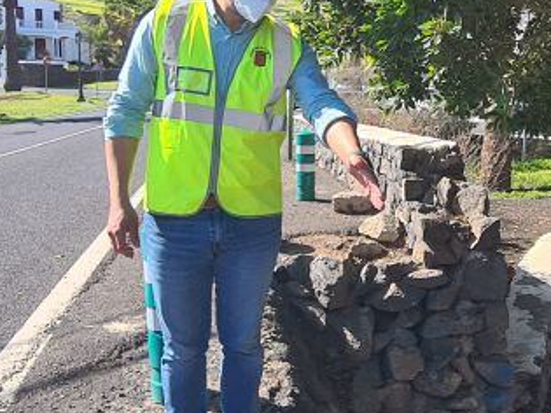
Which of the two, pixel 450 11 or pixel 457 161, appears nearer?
pixel 450 11

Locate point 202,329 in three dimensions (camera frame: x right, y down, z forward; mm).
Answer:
(-221, 393, 3259)

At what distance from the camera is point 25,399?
4.31 metres

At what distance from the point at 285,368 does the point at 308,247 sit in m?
1.51

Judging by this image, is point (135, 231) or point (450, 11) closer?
point (135, 231)

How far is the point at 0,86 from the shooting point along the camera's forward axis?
55304mm

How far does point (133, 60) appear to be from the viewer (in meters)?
3.20

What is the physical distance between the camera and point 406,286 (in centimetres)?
522

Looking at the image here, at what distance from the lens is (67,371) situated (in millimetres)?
4602

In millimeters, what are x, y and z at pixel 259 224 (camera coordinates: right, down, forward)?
(-39, 57, 3242)

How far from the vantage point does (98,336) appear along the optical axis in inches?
200

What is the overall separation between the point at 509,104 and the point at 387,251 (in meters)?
1.27

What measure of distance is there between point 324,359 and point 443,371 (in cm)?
66

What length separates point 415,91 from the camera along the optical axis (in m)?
5.05

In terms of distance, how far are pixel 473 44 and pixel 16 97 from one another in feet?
135

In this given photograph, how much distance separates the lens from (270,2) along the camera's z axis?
3132 millimetres

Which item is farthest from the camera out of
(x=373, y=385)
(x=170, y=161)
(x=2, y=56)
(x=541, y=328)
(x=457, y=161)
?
(x=2, y=56)

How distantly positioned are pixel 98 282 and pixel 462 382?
2351 mm

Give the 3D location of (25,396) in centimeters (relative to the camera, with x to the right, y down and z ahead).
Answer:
(-101, 78, 435)

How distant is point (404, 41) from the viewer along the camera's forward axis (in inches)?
180

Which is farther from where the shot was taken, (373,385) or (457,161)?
(457,161)

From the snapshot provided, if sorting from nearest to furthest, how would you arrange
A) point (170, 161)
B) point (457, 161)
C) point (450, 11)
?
point (170, 161), point (450, 11), point (457, 161)

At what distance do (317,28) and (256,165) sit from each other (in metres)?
2.63
